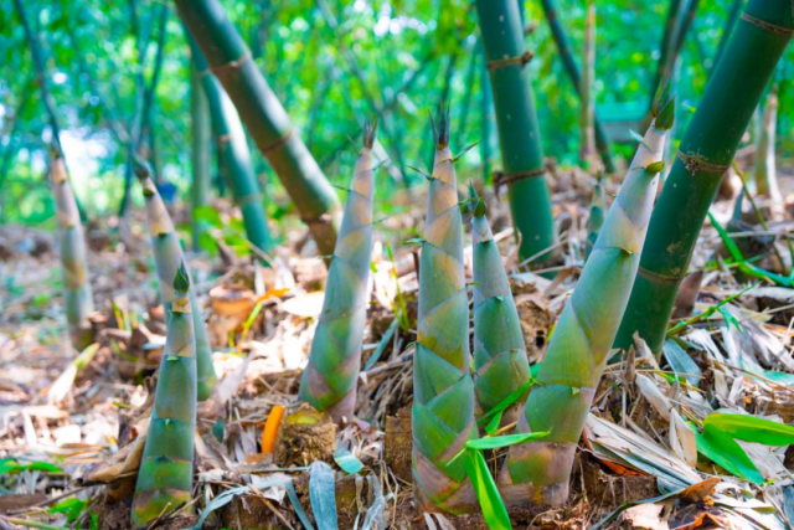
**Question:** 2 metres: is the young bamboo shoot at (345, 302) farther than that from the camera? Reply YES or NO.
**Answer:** NO

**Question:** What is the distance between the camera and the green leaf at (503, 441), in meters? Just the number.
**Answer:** 0.87

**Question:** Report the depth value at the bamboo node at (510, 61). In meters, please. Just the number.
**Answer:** 1.37

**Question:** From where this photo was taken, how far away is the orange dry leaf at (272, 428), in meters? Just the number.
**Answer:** 1.17

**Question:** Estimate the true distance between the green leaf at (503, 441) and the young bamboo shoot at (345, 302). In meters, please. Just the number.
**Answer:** 0.32

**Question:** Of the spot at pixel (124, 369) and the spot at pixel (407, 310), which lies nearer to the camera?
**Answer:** spot at pixel (407, 310)

